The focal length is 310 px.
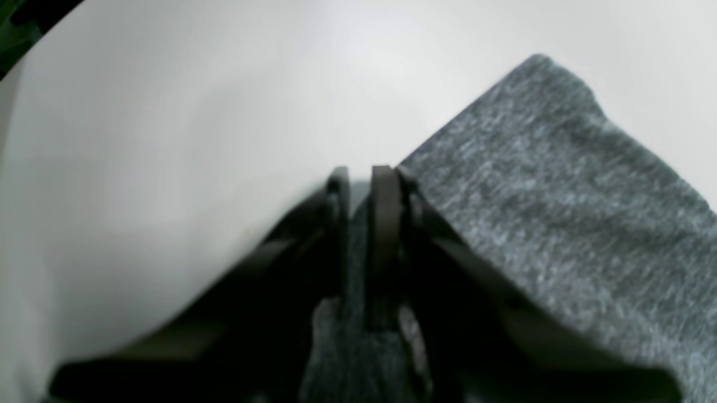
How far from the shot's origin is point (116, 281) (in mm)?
120

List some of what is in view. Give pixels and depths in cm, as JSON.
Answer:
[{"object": "t-shirt", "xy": [560, 212], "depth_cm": 12.4}]

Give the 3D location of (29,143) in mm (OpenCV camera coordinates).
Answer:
(-154, -28, 136)

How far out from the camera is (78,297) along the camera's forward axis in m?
0.12

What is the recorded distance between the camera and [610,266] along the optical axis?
4.72 inches

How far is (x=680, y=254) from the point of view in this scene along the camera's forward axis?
0.12 metres

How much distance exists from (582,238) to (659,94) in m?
0.08

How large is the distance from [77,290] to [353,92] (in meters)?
0.14

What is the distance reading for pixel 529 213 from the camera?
0.12 metres

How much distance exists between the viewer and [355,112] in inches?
5.29

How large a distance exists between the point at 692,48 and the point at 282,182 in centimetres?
19.9

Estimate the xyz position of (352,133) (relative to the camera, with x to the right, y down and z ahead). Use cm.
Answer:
(-0.5, -3.1, 13.2)

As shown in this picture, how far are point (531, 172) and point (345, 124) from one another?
8.3cm

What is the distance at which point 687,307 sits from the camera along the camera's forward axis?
114mm

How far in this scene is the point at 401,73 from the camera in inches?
5.44
